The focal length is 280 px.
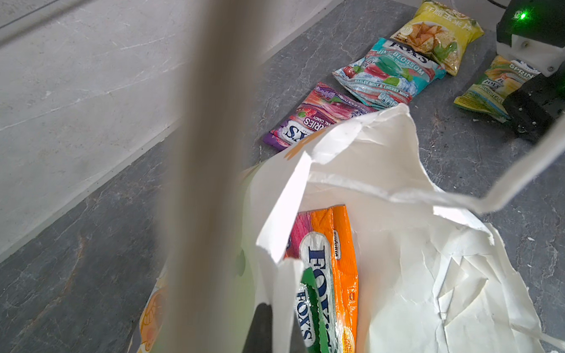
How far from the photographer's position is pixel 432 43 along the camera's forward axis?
0.490 metres

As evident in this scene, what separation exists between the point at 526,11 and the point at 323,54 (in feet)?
1.132

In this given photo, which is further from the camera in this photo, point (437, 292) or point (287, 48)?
point (287, 48)

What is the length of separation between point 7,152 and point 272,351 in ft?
1.551

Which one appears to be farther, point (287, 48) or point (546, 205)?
point (287, 48)

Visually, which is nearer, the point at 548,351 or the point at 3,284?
the point at 548,351

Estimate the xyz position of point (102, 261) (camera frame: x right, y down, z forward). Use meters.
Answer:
(-0.248, 0.108, 0.383)

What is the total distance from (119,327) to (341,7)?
27.79 inches

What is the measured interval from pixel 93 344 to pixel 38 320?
89 millimetres

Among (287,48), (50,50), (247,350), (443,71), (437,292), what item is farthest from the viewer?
(287,48)

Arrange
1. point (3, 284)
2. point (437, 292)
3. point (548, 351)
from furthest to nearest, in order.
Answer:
point (3, 284), point (548, 351), point (437, 292)

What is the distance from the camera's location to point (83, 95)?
0.394 metres

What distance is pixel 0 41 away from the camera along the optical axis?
0.305 m

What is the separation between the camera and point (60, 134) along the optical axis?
1.302ft

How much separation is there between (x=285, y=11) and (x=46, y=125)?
0.482 m

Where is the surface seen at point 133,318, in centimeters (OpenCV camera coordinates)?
(-18.1, 15.9, 34.2)

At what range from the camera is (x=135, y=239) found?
1.293 ft

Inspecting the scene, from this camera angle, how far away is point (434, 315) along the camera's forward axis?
0.761 ft

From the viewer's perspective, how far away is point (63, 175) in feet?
1.411

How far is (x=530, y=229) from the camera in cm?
34.8

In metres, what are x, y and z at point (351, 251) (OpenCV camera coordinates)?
(0.059, 0.059, 0.245)

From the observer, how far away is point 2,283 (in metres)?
0.381

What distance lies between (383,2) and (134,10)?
538mm
